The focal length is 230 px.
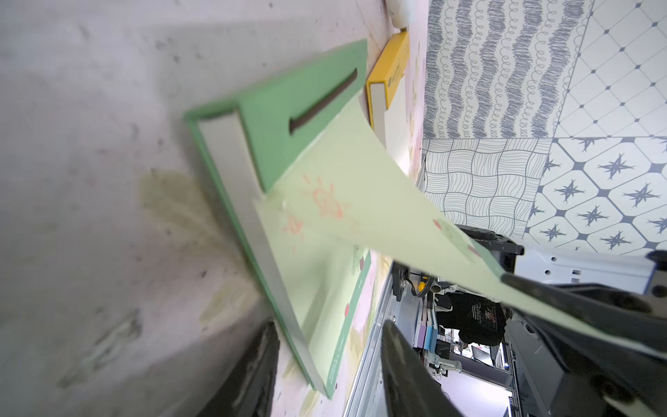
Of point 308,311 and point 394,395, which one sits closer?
point 394,395

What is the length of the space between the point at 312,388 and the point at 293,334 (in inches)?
2.35

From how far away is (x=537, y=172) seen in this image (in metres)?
0.553

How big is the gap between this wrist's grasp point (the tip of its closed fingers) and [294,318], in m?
0.015

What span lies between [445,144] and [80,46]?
2.217ft

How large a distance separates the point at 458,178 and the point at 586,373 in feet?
1.942

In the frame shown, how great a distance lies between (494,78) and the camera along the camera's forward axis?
0.505 metres

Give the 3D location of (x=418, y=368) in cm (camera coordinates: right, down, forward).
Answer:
(2.7, 4.6, 7.0)

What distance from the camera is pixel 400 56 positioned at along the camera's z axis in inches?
7.52

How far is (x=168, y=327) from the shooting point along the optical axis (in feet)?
0.195

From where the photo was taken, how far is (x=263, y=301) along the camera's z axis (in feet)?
0.300

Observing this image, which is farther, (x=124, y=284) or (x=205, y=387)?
(x=205, y=387)

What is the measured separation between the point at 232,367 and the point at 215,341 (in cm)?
1.5

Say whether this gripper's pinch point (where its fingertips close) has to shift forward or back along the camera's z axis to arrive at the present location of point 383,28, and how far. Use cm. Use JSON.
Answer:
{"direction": "forward", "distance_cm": 10.3}

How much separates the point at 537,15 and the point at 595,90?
0.178 metres

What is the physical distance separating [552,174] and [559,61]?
228 millimetres

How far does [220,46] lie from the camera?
0.063 m

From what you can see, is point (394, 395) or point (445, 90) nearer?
point (394, 395)

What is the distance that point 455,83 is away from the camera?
53.8cm

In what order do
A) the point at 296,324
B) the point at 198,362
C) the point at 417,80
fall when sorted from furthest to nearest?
the point at 417,80 > the point at 296,324 > the point at 198,362

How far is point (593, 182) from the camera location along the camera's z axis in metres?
0.519

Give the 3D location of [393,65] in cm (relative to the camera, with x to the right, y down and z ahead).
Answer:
(4.9, -9.7, 17.5)

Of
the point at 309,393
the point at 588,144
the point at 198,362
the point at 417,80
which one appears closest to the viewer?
the point at 198,362

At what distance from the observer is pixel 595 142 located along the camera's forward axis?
0.487m

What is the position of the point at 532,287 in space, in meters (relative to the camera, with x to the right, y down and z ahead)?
(0.077, 0.030, 0.087)

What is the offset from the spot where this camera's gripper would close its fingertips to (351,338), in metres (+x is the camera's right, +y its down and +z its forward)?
(0.020, 0.058, 0.103)

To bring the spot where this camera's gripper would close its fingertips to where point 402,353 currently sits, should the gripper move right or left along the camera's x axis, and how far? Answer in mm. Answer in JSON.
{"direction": "right", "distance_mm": 24}
